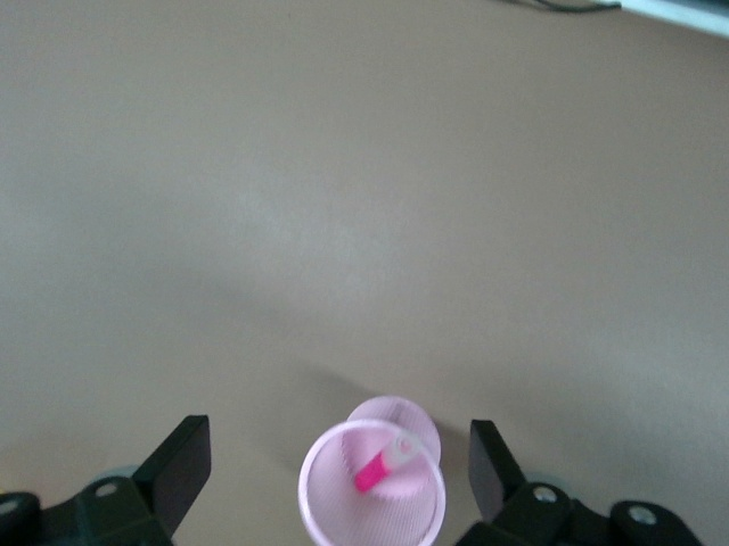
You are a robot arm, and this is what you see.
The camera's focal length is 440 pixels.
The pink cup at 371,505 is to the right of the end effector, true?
yes
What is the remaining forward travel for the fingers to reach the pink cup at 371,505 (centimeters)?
roughly 15.4 cm
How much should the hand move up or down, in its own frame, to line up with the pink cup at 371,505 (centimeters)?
down 12.2 cm
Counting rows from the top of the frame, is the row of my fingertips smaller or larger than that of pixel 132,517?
smaller
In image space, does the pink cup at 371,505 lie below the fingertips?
yes
